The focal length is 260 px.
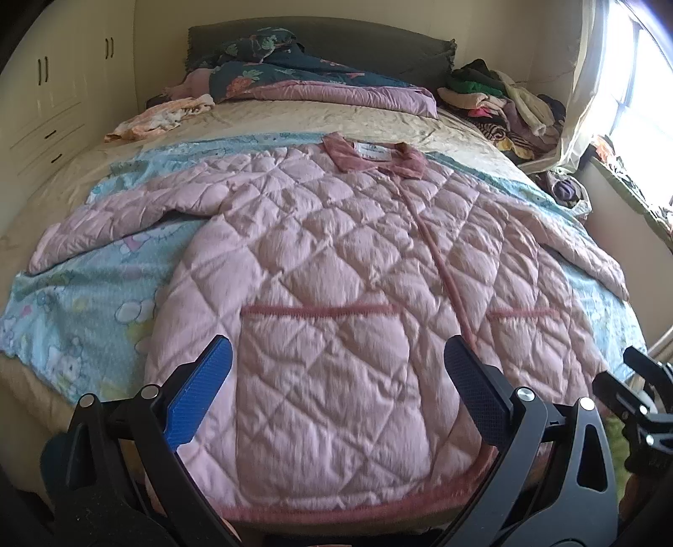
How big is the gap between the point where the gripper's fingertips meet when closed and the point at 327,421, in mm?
86

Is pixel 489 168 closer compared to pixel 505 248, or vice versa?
pixel 505 248

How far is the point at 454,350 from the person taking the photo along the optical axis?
0.096 m

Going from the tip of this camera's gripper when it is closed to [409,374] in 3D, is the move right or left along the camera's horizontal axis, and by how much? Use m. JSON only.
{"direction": "right", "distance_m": 0.061}

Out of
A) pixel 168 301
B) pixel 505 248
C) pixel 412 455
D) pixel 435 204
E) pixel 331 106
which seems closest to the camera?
pixel 412 455

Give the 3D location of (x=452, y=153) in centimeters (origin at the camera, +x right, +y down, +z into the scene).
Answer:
(39.1, -38.5, 74.8)

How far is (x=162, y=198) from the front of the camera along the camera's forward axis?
31.2cm

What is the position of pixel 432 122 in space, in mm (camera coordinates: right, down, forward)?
(469, -713, 1064)

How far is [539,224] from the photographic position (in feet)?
1.266

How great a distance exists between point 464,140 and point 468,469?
1.137 meters

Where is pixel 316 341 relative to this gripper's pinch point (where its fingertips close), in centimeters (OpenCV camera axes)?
(-1.5, 2.5, 7.5)

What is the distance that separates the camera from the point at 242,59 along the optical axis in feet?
3.456

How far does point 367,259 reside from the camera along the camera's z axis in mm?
282

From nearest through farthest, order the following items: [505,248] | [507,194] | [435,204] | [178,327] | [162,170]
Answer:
[178,327]
[505,248]
[435,204]
[162,170]
[507,194]

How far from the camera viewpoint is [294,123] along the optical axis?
2.497 feet

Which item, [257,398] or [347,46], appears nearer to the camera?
[257,398]

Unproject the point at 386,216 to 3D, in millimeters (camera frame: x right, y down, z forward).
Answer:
(72, -72, 358)

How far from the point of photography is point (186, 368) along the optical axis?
74mm

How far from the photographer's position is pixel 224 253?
25.9cm

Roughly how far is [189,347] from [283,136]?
0.588 metres

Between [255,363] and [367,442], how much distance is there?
0.351 feet

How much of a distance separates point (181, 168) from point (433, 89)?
199.5 cm

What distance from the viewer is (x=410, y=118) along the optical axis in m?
1.015

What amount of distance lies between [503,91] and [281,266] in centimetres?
206.2

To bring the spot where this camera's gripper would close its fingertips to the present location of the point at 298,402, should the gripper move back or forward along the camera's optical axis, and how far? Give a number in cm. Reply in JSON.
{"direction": "forward", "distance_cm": 4.3}

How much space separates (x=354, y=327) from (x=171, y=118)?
1111 millimetres

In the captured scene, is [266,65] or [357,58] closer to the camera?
[266,65]
